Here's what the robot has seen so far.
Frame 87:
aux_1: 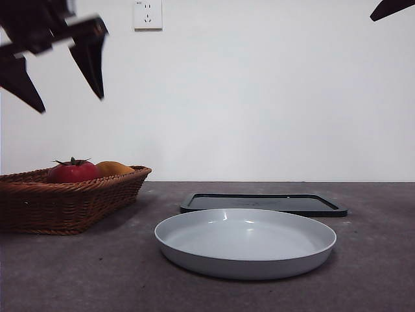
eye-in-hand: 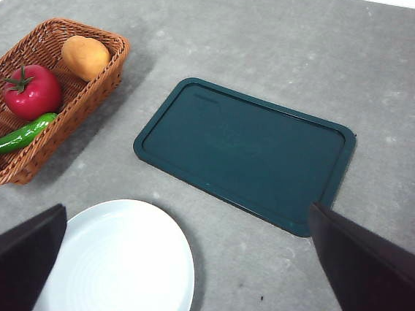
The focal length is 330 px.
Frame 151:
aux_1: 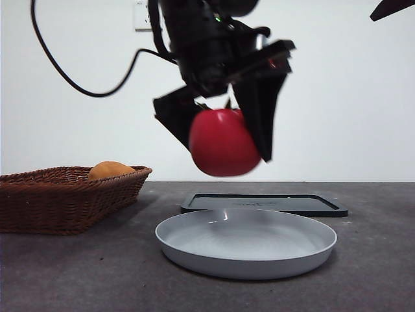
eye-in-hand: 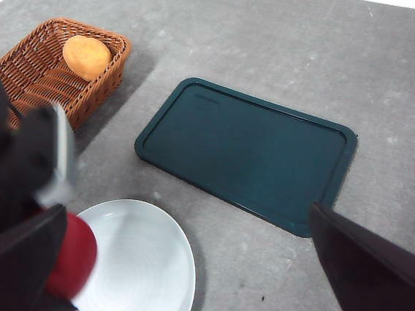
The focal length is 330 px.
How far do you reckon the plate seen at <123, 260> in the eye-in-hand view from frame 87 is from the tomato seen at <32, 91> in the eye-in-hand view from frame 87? Best guess: 276 mm.
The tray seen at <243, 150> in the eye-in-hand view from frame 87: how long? I make the tray seen at <243, 150> in the eye-in-hand view from frame 87 about 270 mm.
